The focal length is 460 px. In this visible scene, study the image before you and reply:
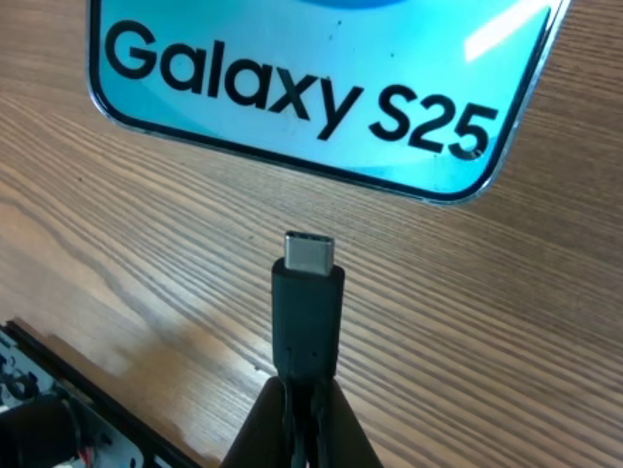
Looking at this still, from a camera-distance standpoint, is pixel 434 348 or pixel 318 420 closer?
pixel 318 420

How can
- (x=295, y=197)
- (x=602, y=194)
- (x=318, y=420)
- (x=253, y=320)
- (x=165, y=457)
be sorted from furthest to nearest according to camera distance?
(x=165, y=457), (x=253, y=320), (x=295, y=197), (x=602, y=194), (x=318, y=420)

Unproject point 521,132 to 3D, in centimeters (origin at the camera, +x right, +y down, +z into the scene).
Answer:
(11.7, -5.7, 25.6)

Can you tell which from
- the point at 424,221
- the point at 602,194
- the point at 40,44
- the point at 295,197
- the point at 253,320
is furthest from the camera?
the point at 40,44

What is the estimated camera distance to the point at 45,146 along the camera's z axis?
0.447m

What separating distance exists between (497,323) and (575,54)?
5.99 inches

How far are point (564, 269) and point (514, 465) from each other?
4.66 inches

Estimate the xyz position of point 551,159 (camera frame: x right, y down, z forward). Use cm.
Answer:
(13.1, -4.1, 25.1)

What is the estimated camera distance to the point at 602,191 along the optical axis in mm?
241

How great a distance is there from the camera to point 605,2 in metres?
0.235

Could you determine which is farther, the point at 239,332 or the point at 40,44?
the point at 40,44

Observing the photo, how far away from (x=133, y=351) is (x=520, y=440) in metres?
0.314

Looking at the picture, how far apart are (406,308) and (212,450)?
0.207m

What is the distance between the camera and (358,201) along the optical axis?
0.991ft

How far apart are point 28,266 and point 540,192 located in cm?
47.8

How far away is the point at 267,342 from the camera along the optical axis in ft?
1.119

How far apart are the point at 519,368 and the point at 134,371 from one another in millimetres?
316

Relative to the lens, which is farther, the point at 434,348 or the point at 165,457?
the point at 165,457

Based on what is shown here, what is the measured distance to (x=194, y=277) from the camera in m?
0.370

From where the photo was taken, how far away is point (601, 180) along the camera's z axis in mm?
241

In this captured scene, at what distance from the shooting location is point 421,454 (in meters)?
0.293

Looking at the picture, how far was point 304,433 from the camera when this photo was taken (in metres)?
0.088

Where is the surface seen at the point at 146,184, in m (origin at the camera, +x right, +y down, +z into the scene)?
(-0.141, -0.042, 0.388)
